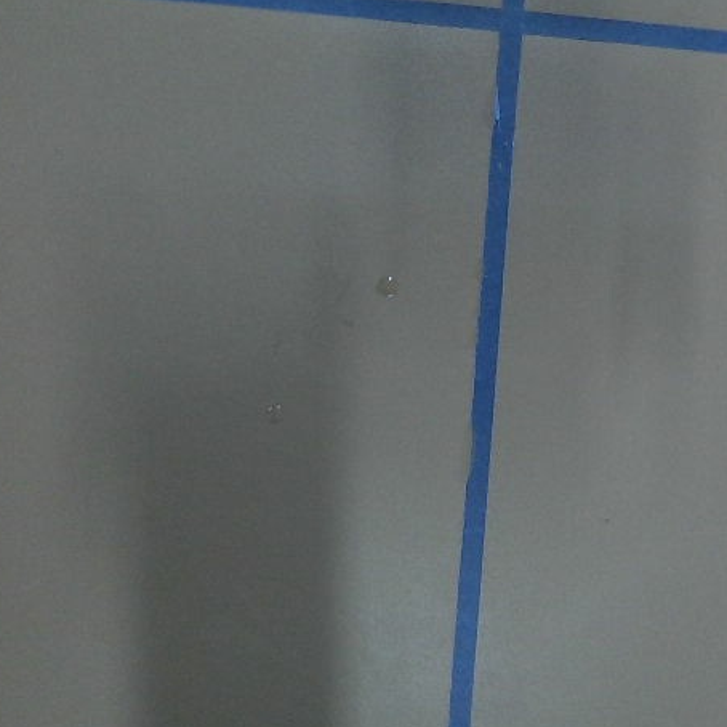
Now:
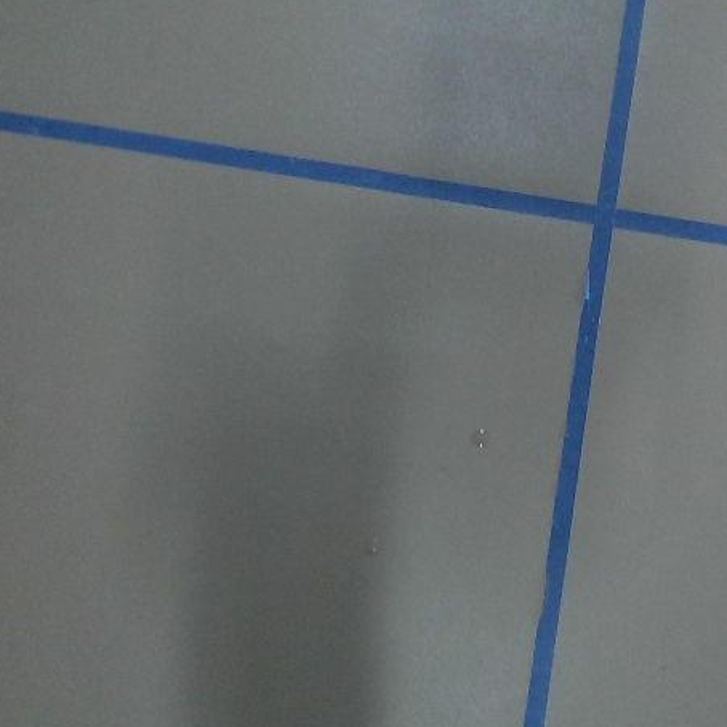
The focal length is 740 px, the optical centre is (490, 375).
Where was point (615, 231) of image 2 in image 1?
[525, 37]
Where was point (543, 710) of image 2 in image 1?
[479, 573]
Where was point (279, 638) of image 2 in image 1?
[185, 517]
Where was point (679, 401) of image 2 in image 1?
[609, 229]
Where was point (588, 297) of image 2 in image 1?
[499, 116]
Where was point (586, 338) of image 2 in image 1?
[500, 165]
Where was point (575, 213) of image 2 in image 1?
[478, 20]
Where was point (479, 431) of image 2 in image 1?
[386, 278]
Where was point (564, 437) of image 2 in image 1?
[482, 279]
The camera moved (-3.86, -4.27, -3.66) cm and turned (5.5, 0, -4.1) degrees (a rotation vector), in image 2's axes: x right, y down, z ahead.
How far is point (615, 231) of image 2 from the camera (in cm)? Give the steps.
In image 1: (525, 37)
Lens distortion: small
Corrected for the turn = (525, 37) rotated by (-5.5, 0, 4.1) degrees = (544, 123)
Disparity in y = 123 - 231 = -108 px
Pixels from centre = 123 - 375 = -252 px
Depth = (focal length * move down - pixels from centre * move ahead) / disparity = (740 * (-4.27) - (-252) * (-3.66)) / (-108) = (-3159.8 - 922.32) / (-108) = -4082.12 / (-108) = 37.8 cm
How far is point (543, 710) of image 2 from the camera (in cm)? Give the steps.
In image 1: (479, 573)
Lens distortion: small
Corrected for the turn = (479, 573) rotated by (-5.5, 0, 4.1) degrees = (461, 650)
Disparity in x = 461 - 543 = -82 px
Pixels from centre = 461 - 490 = -29 px
Depth = (focal length * move right - pixels from centre * move ahead) / disparity = (740 * (-3.86) - (-29) * (-3.66)) / (-82) = (-2856.4 - 106.14) / (-82) = -2962.54 / (-82) = 36.1 cm
